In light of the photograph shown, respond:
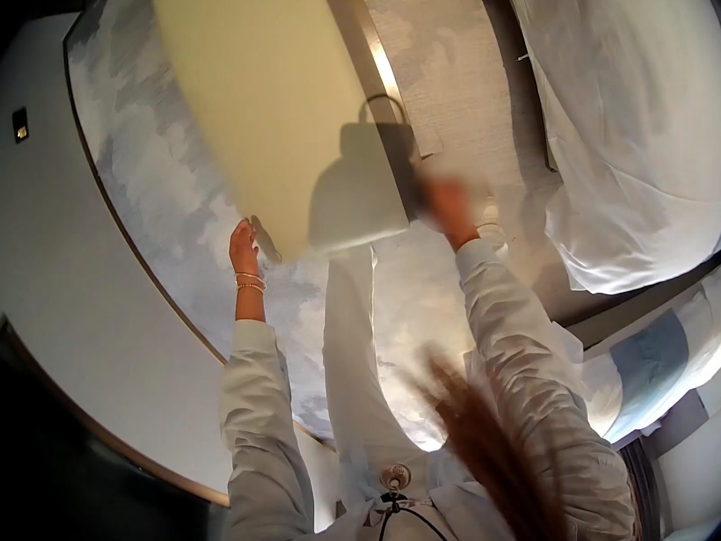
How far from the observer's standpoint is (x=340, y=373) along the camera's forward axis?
54.7 centimetres

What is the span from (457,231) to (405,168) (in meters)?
0.155

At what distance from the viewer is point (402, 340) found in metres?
1.245

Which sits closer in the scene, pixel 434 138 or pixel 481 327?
pixel 481 327

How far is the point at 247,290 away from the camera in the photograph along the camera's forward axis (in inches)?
16.22

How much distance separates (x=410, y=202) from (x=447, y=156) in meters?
0.369

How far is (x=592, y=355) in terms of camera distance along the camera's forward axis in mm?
726

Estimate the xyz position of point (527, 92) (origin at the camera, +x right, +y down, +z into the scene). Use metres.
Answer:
(0.501, -0.544, 0.604)

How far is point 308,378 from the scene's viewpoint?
4.652 ft

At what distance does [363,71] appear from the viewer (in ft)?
1.232

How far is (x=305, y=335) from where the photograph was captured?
1.238m

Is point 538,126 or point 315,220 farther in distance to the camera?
point 538,126

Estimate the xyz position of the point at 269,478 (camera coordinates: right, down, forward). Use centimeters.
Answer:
(-10.9, 23.8, 24.1)

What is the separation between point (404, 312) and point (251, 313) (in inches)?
32.27

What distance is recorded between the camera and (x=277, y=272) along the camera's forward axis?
3.370ft

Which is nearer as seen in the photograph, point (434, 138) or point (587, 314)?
point (434, 138)

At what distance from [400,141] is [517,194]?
1.920 ft

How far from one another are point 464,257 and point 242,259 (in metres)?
0.346

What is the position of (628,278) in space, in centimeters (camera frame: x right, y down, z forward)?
(55.4, 2.2, 37.3)

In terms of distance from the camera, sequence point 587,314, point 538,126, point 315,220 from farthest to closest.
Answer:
point 587,314
point 538,126
point 315,220

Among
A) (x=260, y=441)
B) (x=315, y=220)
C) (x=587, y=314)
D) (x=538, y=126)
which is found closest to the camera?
(x=260, y=441)

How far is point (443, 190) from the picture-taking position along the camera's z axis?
431 millimetres

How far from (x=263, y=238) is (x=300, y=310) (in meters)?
0.653
